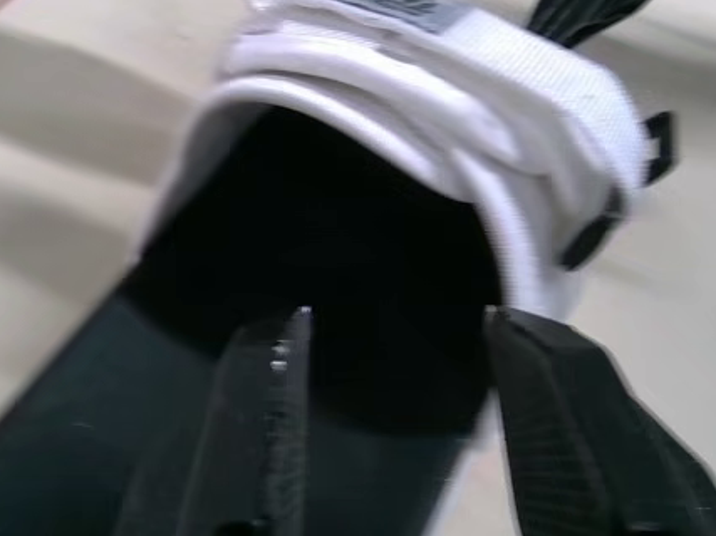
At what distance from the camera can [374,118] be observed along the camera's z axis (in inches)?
4.57

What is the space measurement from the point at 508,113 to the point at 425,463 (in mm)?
65

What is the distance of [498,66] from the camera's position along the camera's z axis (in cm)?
10.9

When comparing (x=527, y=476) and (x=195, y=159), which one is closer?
(x=527, y=476)

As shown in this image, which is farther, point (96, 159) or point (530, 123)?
point (96, 159)

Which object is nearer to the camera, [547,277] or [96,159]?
[547,277]

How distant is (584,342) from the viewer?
8.2 cm

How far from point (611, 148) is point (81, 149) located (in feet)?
0.479

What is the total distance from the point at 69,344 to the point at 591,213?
0.108 m

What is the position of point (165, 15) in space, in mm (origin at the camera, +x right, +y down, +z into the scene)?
(-71, -93, 240)

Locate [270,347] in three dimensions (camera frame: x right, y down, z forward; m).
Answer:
(-0.011, 0.010, 0.080)

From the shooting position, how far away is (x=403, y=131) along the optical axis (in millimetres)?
115

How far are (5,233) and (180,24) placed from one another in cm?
11.3

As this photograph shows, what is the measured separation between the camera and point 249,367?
0.075 m

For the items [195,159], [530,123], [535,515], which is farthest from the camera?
[195,159]

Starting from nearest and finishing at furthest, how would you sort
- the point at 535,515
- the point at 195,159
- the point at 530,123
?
the point at 535,515 → the point at 530,123 → the point at 195,159

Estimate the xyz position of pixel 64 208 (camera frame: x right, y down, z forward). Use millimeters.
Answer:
(-78, -16, 172)

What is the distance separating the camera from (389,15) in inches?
4.56

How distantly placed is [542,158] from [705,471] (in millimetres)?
61

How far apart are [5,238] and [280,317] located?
0.348ft

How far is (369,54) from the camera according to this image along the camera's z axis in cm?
11.6

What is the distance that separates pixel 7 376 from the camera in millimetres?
138

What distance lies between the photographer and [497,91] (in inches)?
4.34
